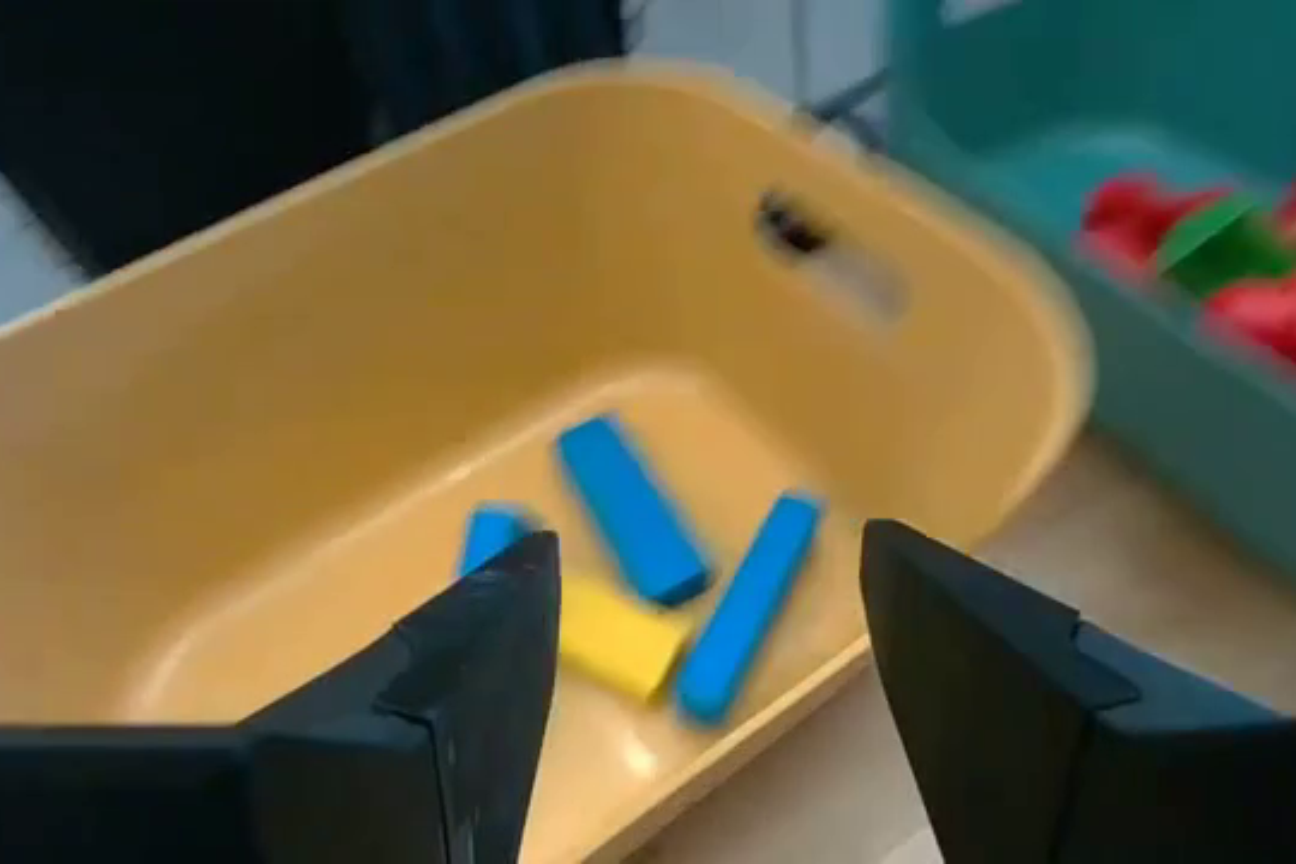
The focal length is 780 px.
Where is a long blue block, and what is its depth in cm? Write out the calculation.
Position in the image: (711, 675)
Endpoints: (691, 715), (803, 497)
Size in the image = √((803 − 691)² + (715 − 497)²) = 245 px
Real size ≈ 7.6 cm
Depth = focal length × real size ÷ size in the image = 780 × 7.6 ÷ 245 = 24.2 cm
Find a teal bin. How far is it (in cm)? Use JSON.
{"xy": [1059, 94], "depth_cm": 36.0}
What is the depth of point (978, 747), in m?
0.074
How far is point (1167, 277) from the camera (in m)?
0.268
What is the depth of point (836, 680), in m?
0.176
